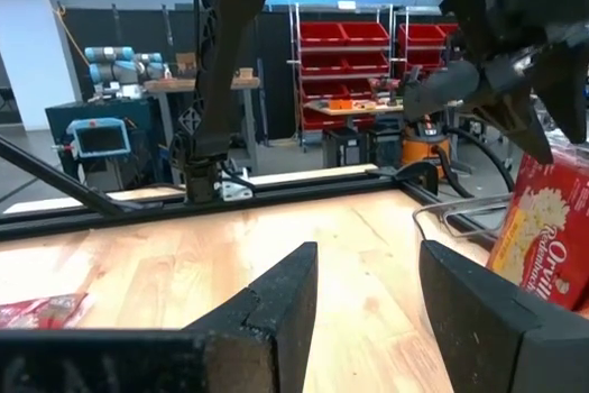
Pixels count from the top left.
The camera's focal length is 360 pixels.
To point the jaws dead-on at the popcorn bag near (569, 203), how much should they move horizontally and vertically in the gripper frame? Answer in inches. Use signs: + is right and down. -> [+6.9, +2.1]
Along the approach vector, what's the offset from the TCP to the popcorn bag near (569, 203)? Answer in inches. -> 6.6
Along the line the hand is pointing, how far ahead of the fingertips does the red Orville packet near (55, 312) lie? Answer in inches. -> 7.7
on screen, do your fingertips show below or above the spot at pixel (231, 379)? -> above
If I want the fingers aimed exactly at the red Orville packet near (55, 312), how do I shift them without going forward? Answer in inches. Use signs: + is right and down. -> [-11.3, +7.1]
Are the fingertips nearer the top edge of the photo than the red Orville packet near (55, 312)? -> yes
